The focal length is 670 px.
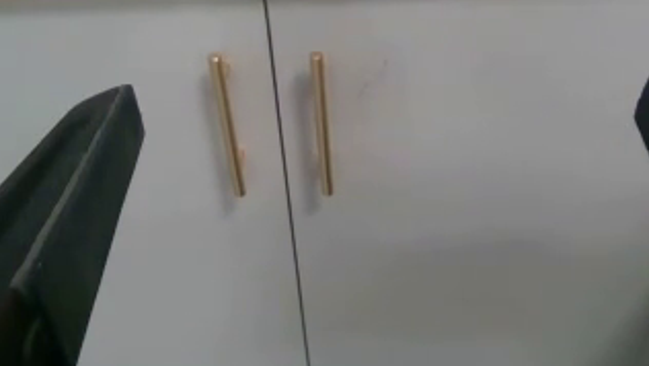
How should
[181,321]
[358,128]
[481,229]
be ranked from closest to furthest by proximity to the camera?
[358,128], [481,229], [181,321]

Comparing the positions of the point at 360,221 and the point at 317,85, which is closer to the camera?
the point at 317,85

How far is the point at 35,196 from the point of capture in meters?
0.10

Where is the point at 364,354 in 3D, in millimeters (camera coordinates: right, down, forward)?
(50, 204, 818)

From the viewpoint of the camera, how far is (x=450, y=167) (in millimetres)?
620

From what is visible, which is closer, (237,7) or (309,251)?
(237,7)

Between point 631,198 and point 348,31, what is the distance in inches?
13.16

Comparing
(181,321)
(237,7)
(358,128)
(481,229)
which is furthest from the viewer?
(181,321)

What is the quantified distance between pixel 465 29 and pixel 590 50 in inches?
4.21

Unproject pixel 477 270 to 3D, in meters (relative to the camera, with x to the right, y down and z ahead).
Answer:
(0.164, 0.091, 0.715)

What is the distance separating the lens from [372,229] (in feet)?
2.21

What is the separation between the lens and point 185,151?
1.994 ft

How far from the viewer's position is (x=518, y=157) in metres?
0.61

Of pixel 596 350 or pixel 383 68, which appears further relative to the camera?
pixel 596 350

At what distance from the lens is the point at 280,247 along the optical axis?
0.69 metres

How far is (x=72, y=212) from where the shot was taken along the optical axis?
99 mm

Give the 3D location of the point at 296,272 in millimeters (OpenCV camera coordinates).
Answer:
(-28, 93, 719)

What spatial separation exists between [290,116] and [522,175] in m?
0.23

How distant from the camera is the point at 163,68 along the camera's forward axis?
54.8 cm

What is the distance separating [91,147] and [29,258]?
27 mm

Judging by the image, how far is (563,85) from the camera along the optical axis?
21.90 inches

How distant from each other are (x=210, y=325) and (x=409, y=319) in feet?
0.74

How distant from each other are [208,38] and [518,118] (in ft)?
0.90
